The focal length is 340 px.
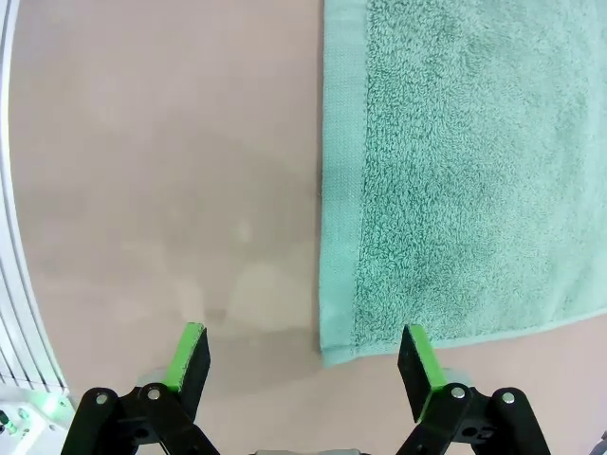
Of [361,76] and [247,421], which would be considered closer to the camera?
[361,76]

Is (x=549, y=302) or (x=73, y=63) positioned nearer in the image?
(x=73, y=63)

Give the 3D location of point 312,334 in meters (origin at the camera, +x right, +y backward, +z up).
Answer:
(0.004, -0.163, -0.048)

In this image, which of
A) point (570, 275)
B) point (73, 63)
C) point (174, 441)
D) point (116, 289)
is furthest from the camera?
point (570, 275)

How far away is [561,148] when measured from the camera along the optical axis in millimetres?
149

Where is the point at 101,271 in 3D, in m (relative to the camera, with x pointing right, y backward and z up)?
(-0.096, -0.141, -0.017)

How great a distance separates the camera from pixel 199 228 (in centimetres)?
14.2

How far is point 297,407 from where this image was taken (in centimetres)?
17.7

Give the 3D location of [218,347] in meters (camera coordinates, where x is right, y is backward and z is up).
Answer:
(-0.042, -0.160, -0.055)

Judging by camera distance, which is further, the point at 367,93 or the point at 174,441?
the point at 367,93

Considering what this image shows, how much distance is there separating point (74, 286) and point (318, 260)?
0.12 m

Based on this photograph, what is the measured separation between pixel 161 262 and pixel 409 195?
0.373 ft

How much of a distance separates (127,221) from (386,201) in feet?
0.37

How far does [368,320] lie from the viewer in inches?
6.42

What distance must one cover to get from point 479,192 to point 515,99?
0.173 ft

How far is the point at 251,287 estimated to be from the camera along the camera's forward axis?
152 mm

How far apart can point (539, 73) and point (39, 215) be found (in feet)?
0.86

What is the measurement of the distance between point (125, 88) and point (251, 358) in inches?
5.46

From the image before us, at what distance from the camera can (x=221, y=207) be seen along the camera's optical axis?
5.51 inches

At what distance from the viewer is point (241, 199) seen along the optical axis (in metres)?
0.14

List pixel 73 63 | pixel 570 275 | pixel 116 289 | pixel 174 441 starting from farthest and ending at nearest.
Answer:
pixel 570 275 > pixel 116 289 > pixel 73 63 > pixel 174 441

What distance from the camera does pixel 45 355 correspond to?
0.30 metres

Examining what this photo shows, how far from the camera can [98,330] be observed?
0.15 metres
